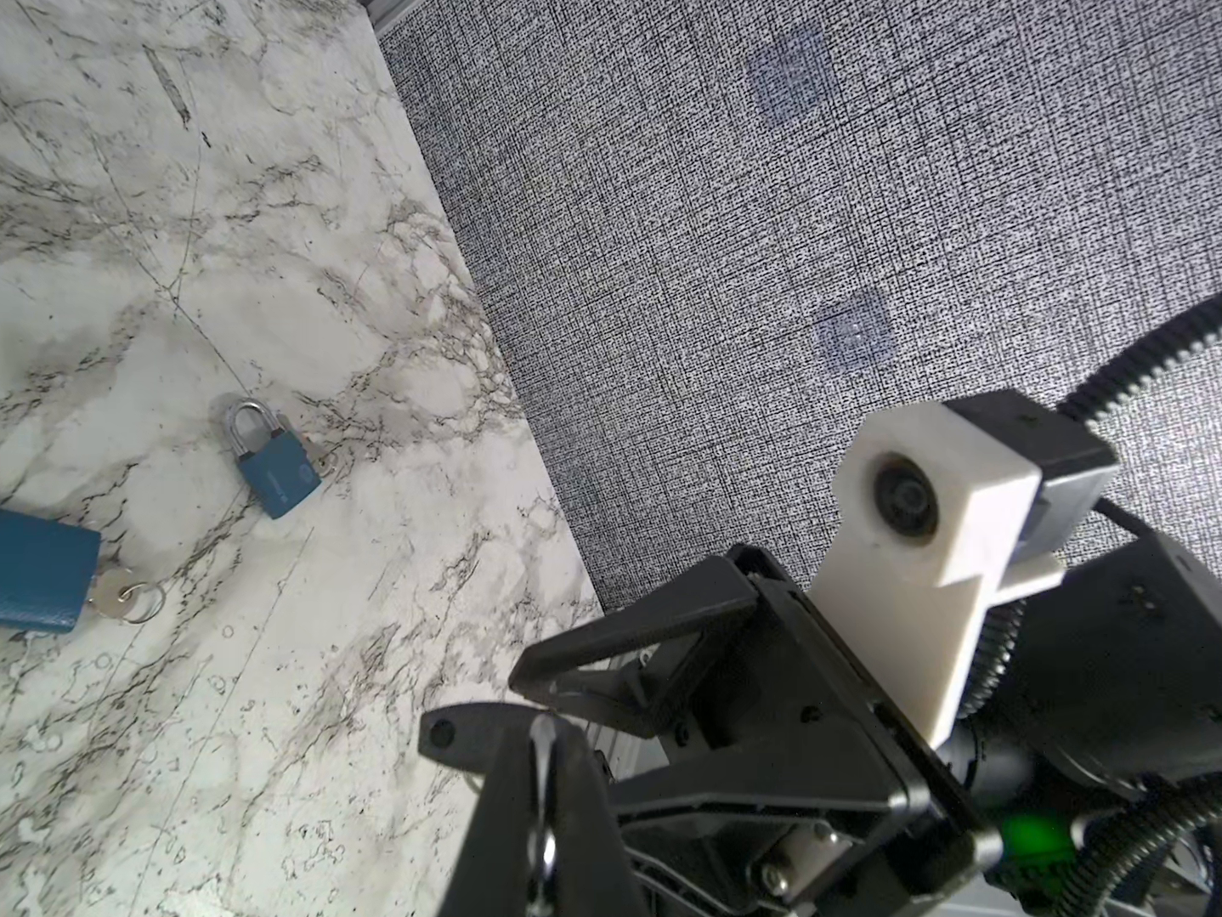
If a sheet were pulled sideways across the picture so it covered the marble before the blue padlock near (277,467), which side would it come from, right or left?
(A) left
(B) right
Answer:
(A)
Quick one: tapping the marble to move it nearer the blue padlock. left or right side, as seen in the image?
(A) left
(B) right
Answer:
(A)
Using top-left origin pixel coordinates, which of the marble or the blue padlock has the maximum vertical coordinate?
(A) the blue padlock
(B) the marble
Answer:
(A)
